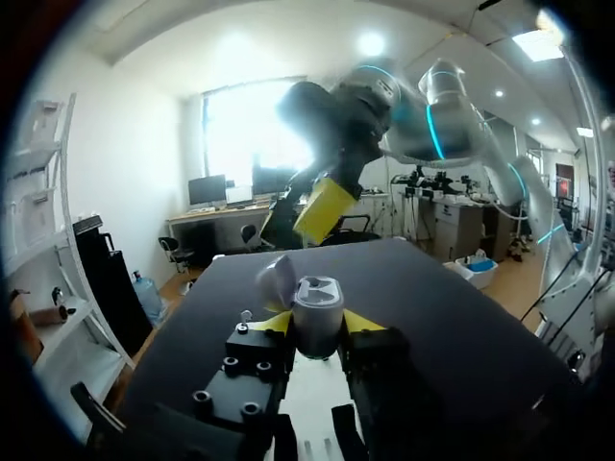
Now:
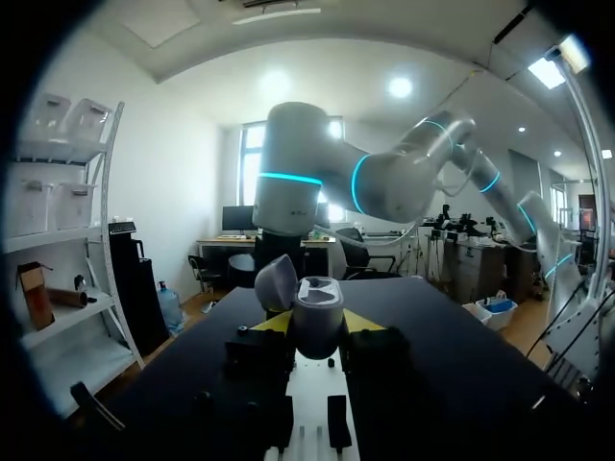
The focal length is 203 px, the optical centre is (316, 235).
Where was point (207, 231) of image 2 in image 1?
[174, 209]
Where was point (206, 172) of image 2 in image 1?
[168, 148]
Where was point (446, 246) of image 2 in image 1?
[421, 203]
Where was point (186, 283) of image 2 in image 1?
[161, 267]
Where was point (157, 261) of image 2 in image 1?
[127, 251]
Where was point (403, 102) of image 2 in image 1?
[373, 59]
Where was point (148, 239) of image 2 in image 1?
[115, 229]
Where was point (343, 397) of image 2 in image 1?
[349, 406]
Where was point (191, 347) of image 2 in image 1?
[167, 353]
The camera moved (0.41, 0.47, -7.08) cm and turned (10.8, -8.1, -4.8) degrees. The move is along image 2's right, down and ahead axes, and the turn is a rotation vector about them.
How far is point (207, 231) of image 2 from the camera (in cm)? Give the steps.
Match in image 1: (174, 209)
Lens distortion: too large to triangulate
Depth by eye ≈ 260.4 cm
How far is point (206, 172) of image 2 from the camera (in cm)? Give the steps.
Match in image 1: (168, 148)
Lens distortion: too large to triangulate
Depth by eye ≈ 250.7 cm
